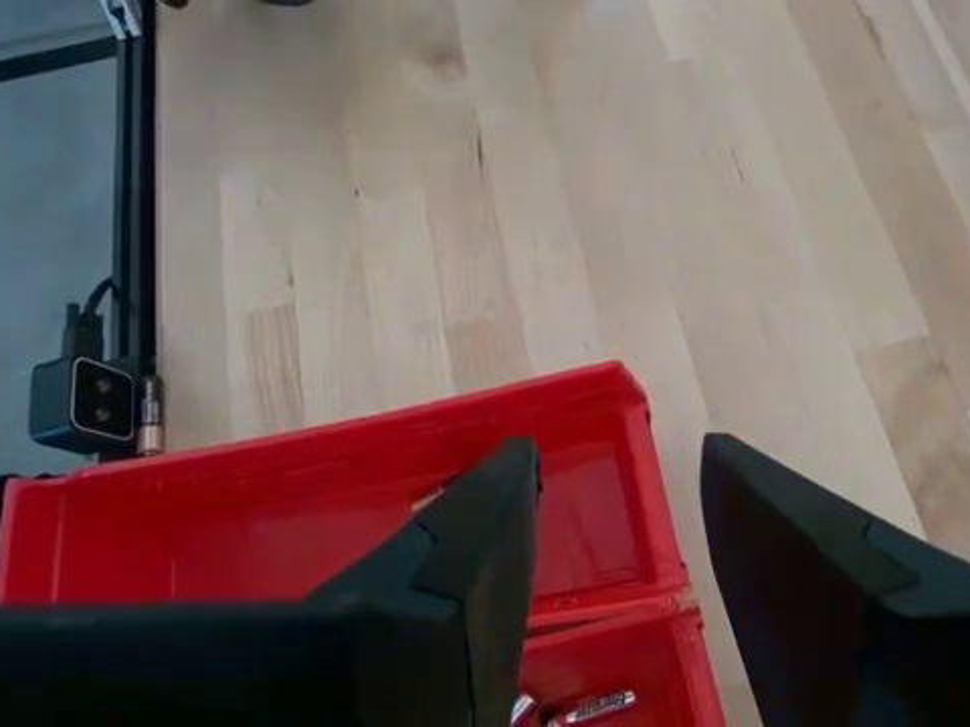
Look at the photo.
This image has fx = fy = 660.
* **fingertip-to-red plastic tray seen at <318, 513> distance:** 12 inches
